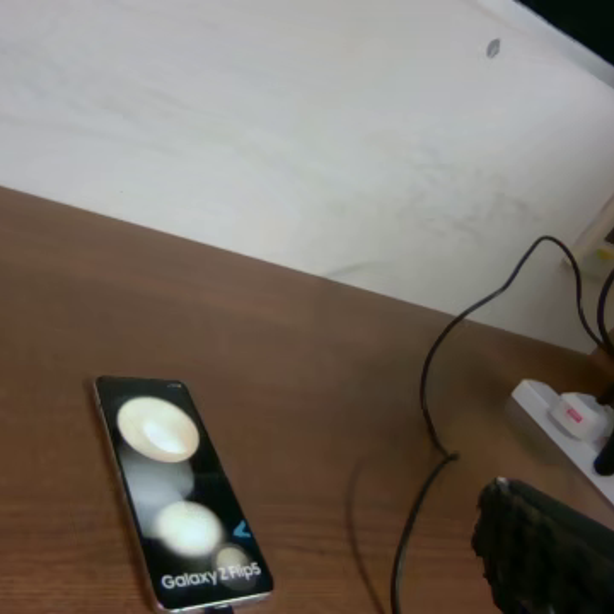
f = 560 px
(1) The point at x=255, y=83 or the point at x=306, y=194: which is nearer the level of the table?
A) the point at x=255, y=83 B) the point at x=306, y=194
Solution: B) the point at x=306, y=194
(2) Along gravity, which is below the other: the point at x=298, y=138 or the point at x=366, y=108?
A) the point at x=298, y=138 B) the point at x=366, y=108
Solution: A) the point at x=298, y=138
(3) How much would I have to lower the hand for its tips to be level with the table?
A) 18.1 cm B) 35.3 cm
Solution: A) 18.1 cm
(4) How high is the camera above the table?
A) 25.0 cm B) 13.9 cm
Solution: A) 25.0 cm
